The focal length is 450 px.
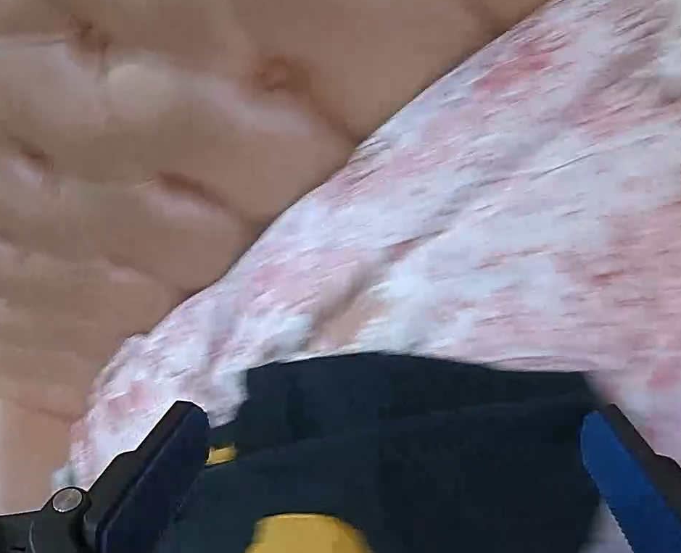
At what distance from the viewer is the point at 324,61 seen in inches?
10.49

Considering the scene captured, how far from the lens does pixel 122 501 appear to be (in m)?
0.07

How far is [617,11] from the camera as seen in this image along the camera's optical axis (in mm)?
184

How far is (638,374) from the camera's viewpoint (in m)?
0.11

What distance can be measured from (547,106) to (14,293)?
0.58 metres

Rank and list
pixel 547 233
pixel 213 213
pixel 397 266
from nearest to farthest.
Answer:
pixel 547 233, pixel 397 266, pixel 213 213

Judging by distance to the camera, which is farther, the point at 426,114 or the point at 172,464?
the point at 426,114

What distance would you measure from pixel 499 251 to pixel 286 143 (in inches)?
7.76

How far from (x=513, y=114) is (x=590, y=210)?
0.08 m

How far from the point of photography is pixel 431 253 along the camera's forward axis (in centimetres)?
19.9

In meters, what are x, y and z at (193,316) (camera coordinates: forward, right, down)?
(0.416, -0.142, 0.038)

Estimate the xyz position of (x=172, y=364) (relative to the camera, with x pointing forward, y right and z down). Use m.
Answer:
(0.390, -0.156, 0.081)

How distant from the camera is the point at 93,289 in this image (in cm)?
45.1

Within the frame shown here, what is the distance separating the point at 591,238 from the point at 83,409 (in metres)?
0.80

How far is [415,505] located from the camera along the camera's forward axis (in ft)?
0.40

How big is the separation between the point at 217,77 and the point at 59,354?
0.50 meters

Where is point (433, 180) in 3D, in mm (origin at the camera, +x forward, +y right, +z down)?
(227, 48, -50)

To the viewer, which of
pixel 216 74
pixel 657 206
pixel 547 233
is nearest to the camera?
pixel 657 206

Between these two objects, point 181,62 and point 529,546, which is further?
point 181,62

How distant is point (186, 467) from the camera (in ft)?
0.31

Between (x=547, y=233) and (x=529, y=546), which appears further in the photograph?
(x=547, y=233)

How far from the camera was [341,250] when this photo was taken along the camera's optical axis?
0.26m

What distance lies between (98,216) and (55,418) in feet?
1.78
